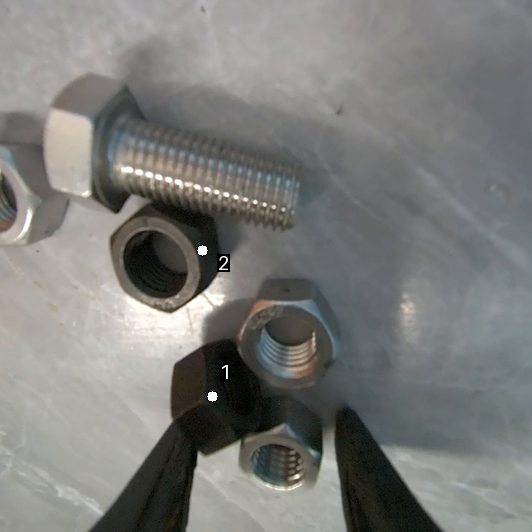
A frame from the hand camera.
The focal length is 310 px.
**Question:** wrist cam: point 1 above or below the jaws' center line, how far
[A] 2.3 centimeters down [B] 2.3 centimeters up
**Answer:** B

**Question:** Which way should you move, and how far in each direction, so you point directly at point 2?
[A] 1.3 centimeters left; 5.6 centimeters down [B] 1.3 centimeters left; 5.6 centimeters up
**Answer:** B

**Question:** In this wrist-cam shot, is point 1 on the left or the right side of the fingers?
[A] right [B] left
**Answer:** B

